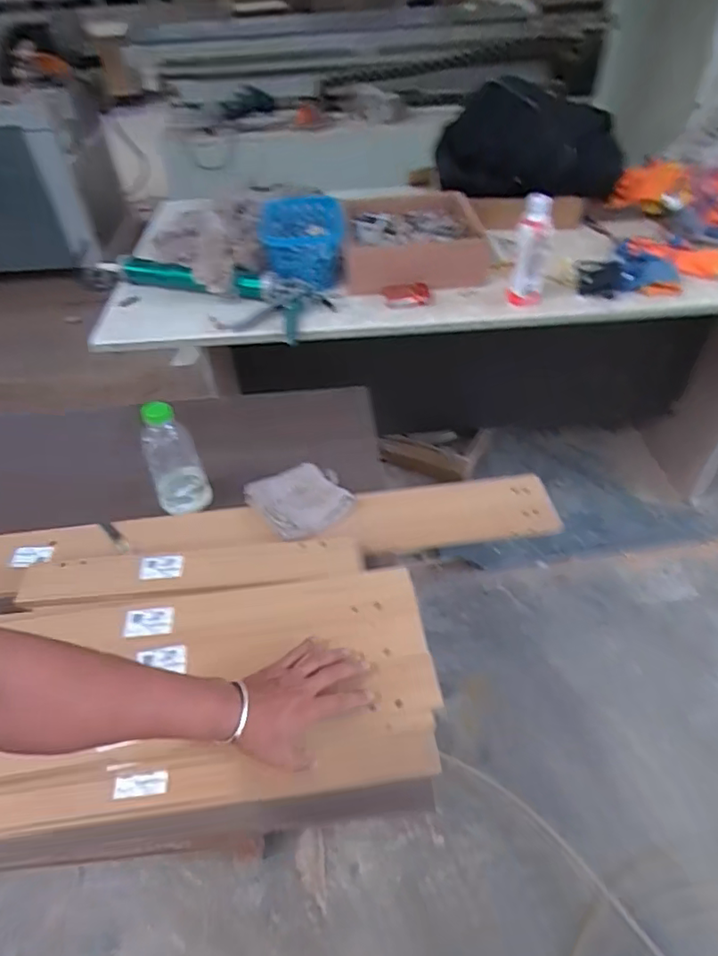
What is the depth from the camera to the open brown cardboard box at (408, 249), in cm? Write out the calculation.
Opposite edges: (344, 250), (492, 251)
Physical span across the view: about 34.2 cm
Apparent span = sqrt((492 - 344)^2 + (251 - 250)^2) = 148 px
Focal length: about 560 px
Depth = focal length * physical span / apparent span = 560 * 34.2 / 148 = 129.4 cm
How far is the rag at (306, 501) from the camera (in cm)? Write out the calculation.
Opposite edges: (266, 522), (349, 491)
Physical span across the view: about 15.9 cm
Apparent span = sqrt((349 - 266)^2 + (522 - 491)^2) = 89 px
Depth = focal length * physical span / apparent span = 560 * 15.9 / 89 = 100.0 cm
